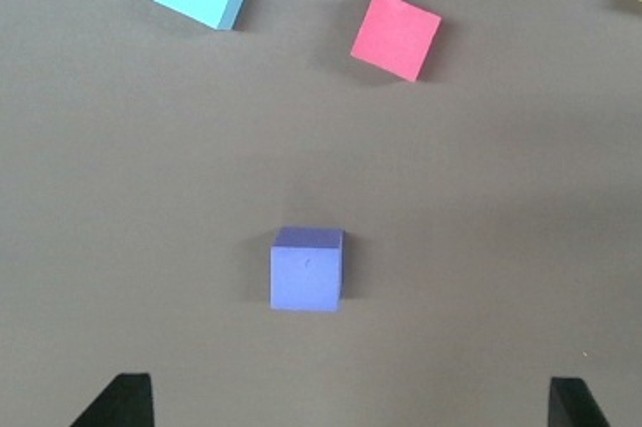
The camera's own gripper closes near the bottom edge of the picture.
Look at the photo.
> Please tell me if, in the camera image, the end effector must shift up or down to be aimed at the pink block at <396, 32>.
up
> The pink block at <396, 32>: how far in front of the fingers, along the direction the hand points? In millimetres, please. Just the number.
408
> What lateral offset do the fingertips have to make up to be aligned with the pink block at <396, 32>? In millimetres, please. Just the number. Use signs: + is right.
13
